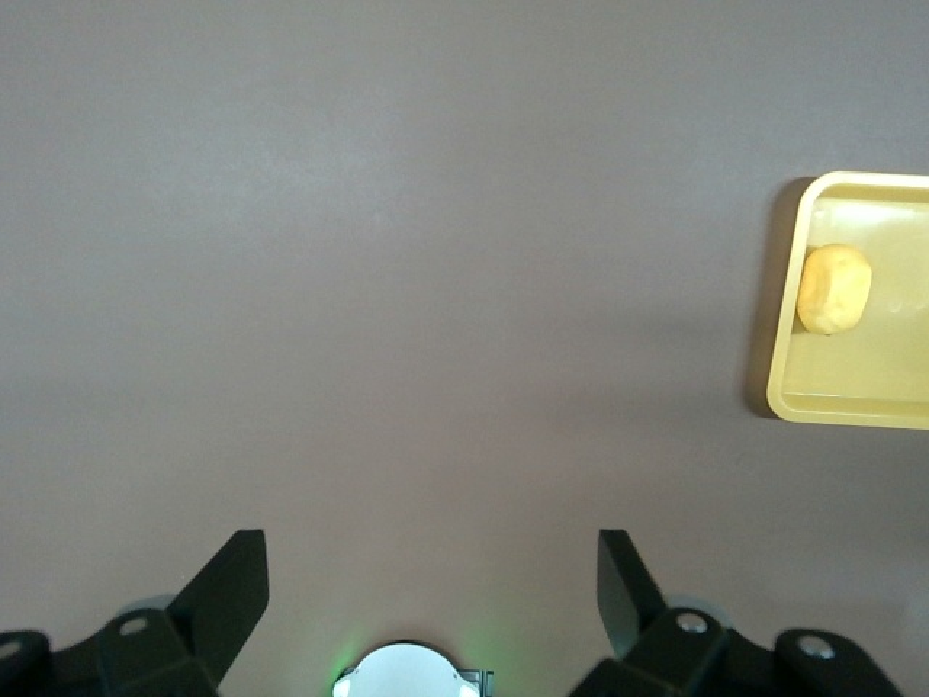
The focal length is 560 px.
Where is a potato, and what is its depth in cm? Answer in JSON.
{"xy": [835, 288], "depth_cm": 56.4}
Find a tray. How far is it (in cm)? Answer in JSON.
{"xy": [857, 400], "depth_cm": 62.9}
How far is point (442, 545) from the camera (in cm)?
68.3
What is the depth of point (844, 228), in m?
0.596
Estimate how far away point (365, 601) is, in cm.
70.4
